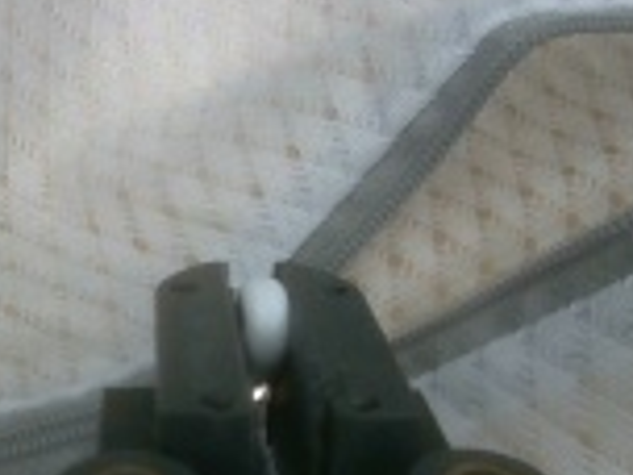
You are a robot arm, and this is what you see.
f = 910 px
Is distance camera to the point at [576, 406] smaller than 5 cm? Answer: no
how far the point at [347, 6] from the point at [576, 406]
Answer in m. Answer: 0.066 m
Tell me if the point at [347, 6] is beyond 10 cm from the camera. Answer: yes
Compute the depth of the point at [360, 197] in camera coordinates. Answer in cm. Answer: 13.1 cm
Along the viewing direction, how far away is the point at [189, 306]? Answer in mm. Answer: 90 mm
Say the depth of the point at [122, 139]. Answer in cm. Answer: 13.2 cm
